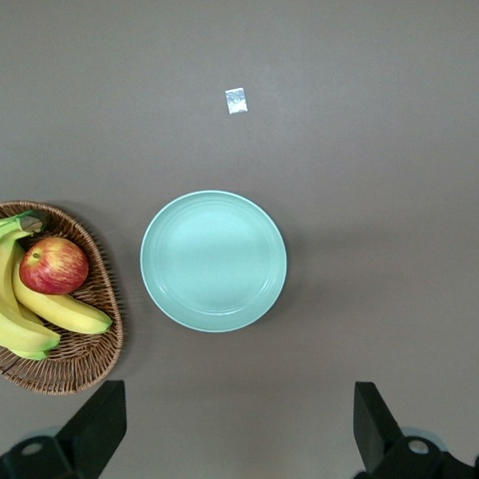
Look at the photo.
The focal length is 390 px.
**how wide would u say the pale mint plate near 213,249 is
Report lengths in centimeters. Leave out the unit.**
19.8

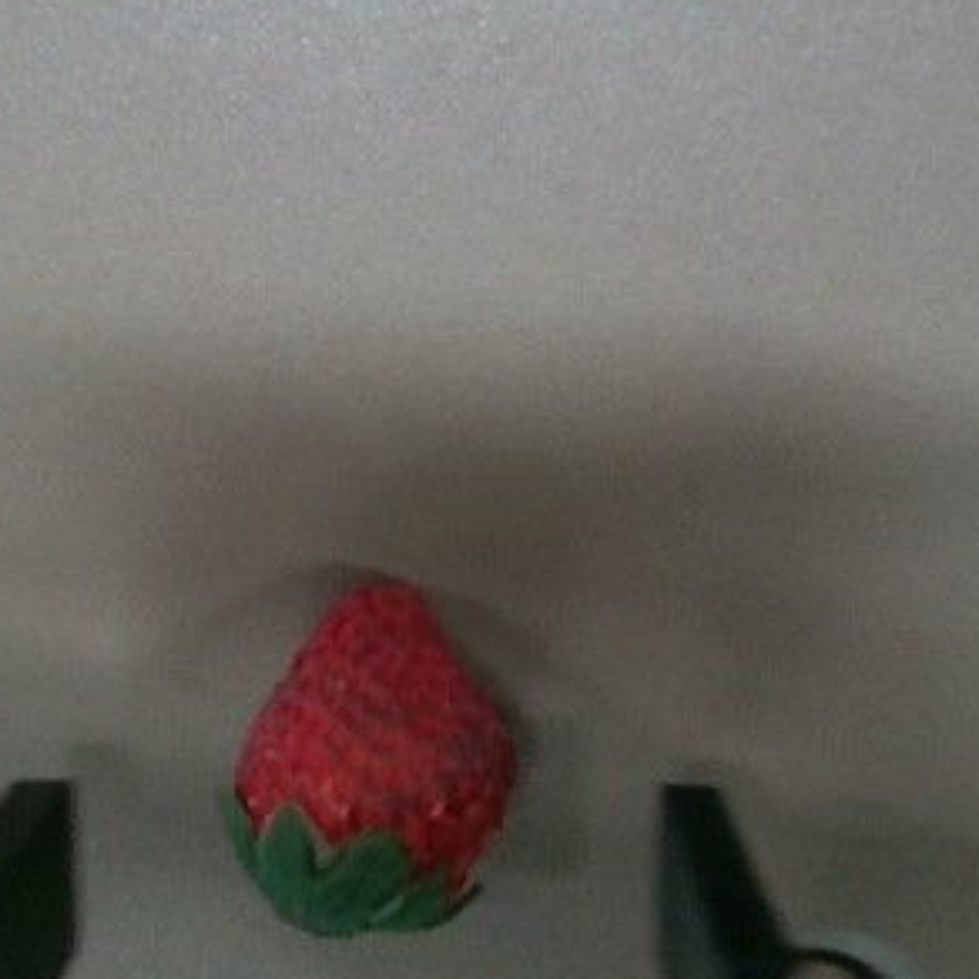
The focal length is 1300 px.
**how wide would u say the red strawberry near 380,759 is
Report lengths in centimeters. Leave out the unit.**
3.0

